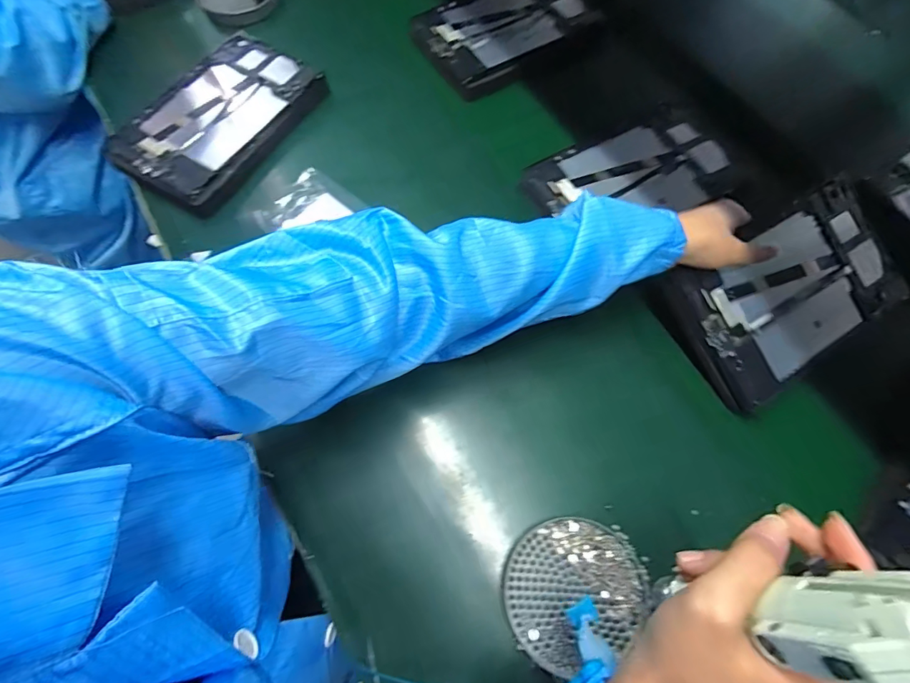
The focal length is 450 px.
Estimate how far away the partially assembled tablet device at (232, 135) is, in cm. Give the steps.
Opposite edges: (284, 53), (148, 189)
Actual size ≈ 24.5 cm
Size in the image = √((284 − 148)² + (189 − 53)²) = 192 px
Depth = focal length × actual size ÷ size in the image = 450 × 24.5 ÷ 192 = 57.4 cm
